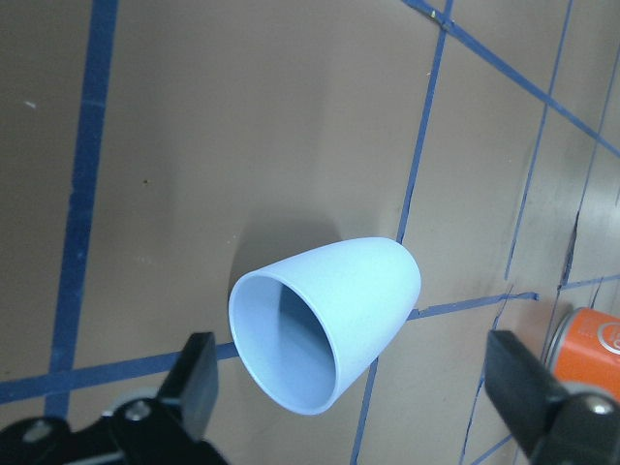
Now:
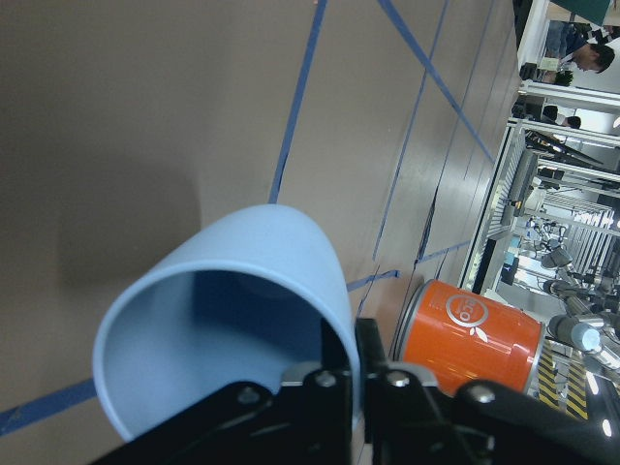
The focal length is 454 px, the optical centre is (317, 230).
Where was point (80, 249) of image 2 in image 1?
[281, 248]
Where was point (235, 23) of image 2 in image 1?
[371, 101]
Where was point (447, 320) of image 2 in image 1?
[599, 348]
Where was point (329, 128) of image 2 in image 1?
[449, 164]
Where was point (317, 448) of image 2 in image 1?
on the gripper
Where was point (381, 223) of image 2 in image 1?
[510, 245]
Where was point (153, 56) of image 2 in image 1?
[321, 130]
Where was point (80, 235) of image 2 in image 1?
[281, 240]
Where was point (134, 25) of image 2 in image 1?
[310, 114]
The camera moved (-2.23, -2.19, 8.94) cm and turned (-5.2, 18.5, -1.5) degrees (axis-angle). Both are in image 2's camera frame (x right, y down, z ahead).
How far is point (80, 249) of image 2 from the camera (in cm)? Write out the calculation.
Match in image 1: (281, 248)
Lens distortion: small
Without the rotation = (281, 248) rotated by (5.2, -18.5, 1.5) degrees = (124, 203)
Disparity in y = 203 - 249 = -46 px
Pixels from centre = 203 - 230 = -27 px
Depth = (focal length * move down - pixels from centre * move ahead) / disparity = (454 * (-2.19) - (-27) * 8.94) / (-46) = (-994.26 - (-241.38)) / (-46) = -752.88 / (-46) = 16.4 cm
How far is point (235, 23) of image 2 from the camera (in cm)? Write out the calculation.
Match in image 1: (371, 101)
Lens distortion: small
Without the rotation = (371, 101) rotated by (5.2, -18.5, 1.5) degrees = (226, 52)
Disparity in y = 52 - 23 = 29 px
Pixels from centre = 52 - 230 = -178 px
Depth = (focal length * move down - pixels from centre * move ahead) / disparity = (454 * (-2.19) - (-178) * 8.94) / 29 = (-994.26 - (-1591.32)) / 29 = 597.06 / 29 = 20.6 cm
